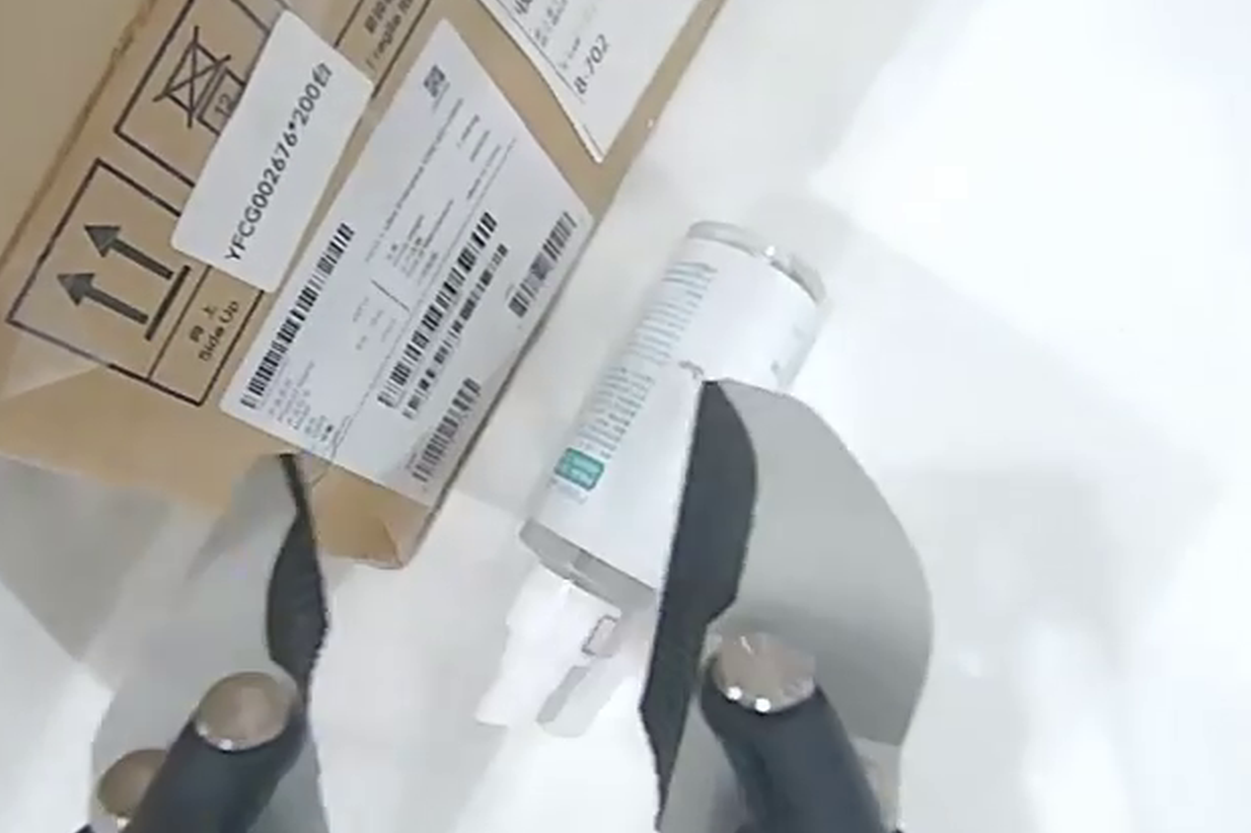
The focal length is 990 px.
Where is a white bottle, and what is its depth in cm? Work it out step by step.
Pixel: (730, 309)
Edge pixels: (497, 723), (773, 245)
Size in pixels = √((773 - 497)² + (723 - 245)²) = 552 px
True size ≈ 14.9 cm
Distance from the camera = focal length · true size / size in pixels = 990 · 14.9 / 552 = 26.7 cm
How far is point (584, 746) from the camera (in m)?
0.265
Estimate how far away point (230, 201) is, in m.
0.195
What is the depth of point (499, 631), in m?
0.288
